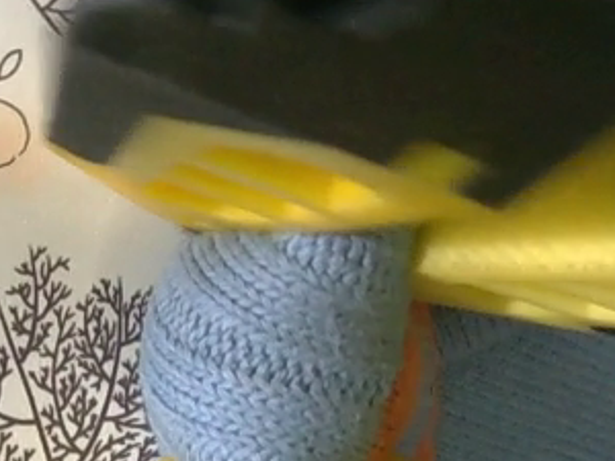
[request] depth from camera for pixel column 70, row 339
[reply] about 10 centimetres
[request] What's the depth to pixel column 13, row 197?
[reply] about 10 centimetres
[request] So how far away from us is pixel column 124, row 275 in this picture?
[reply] about 11 centimetres
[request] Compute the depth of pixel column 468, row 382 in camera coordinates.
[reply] about 12 centimetres
